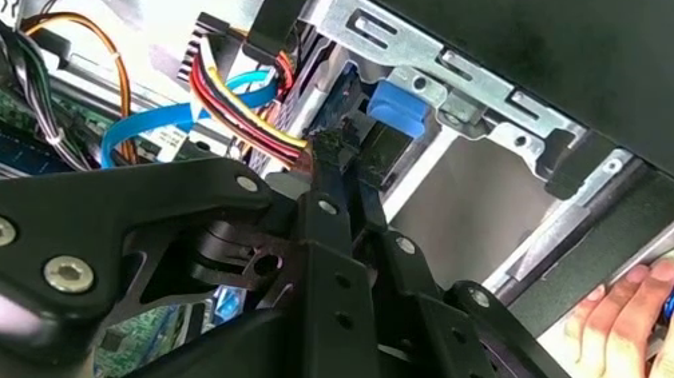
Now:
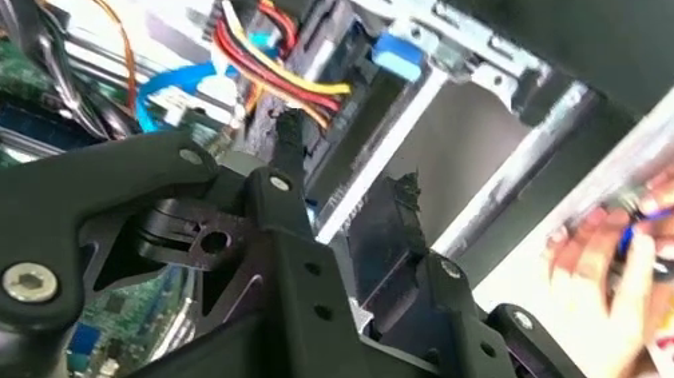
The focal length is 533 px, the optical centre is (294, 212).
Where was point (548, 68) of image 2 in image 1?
[582, 129]
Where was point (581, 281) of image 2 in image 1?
[617, 341]
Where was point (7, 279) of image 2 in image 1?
on the gripper
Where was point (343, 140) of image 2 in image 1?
hidden
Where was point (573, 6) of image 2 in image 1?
[615, 58]
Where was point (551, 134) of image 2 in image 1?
[585, 207]
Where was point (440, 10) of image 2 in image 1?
[447, 58]
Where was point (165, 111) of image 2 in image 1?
[158, 149]
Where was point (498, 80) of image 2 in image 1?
[520, 141]
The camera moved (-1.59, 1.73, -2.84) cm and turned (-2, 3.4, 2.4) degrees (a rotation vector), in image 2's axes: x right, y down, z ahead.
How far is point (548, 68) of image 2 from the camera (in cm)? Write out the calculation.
In image 1: (582, 129)
Lens distortion: small
With the camera's turn undone = (582, 129) rotated by (2, -3.4, -2.4) degrees = (540, 101)
Disparity in y = 101 - 68 = 33 px
Pixels from centre = 101 - 212 = -111 px
Depth = (focal length * move down - pixels from centre * move ahead) / disparity = (533 * 1.73 - (-111) * (-2.84)) / 33 = (922.09 - 315.24) / 33 = 606.85 / 33 = 18.4 cm
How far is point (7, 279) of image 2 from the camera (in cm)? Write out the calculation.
In image 1: it moves with the camera, so can't triangulate
Estimated depth ~ 6.4 cm
